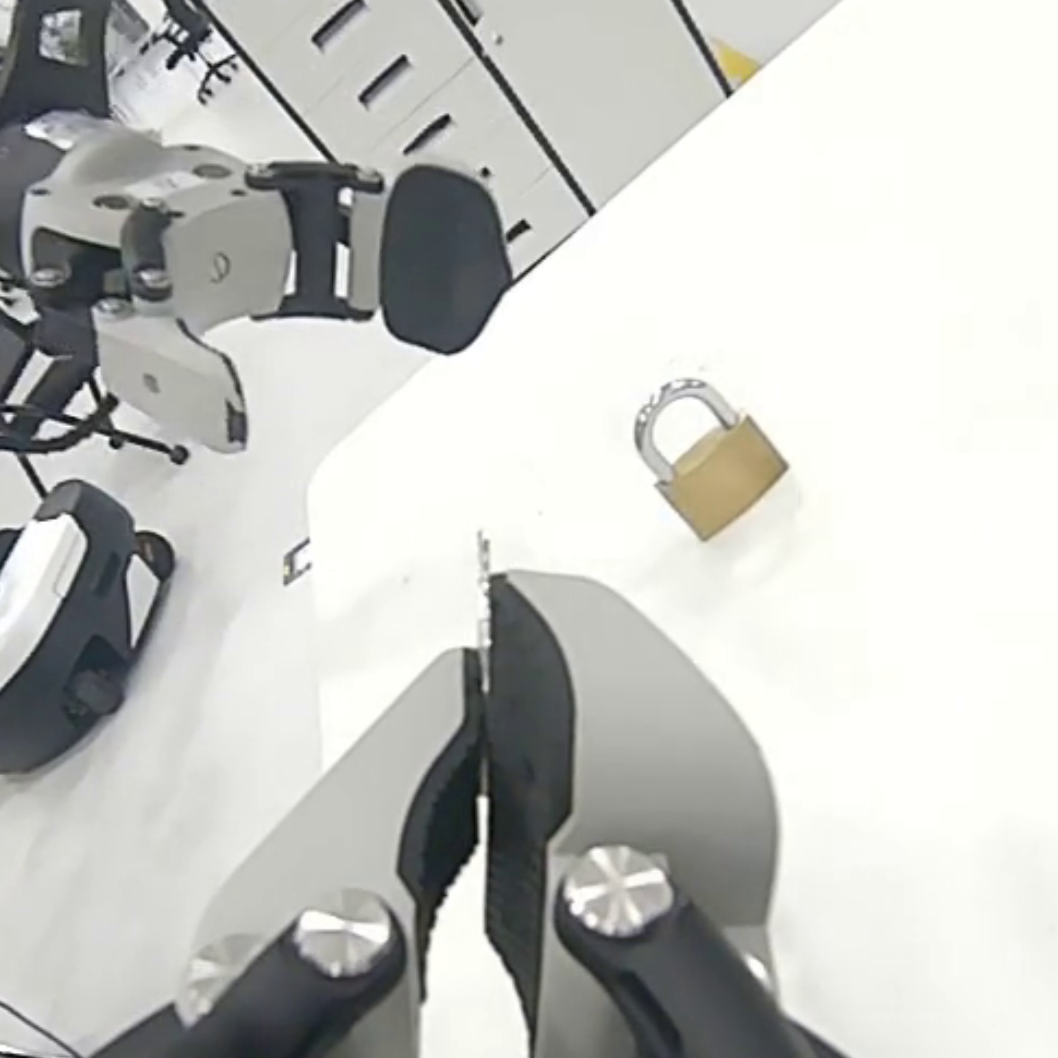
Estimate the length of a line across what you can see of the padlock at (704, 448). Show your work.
Physical size ≈ 3.9 cm
Opposite edges: (659, 487), (742, 416)
Size in the image = √((742 − 659)² + (487 − 416)²) = 109 px
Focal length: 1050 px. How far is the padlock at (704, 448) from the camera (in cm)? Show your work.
Distance = focal length × physical size / size in the image = 1050 × 3.9 / 109 = 37.6 cm
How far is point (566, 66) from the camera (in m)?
1.882
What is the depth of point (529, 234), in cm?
200.0
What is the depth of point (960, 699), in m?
0.299
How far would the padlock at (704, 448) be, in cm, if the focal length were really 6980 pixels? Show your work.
Distance = focal length × physical size / size in the image = 6980 × 3.9 / 109 = 249.7 cm
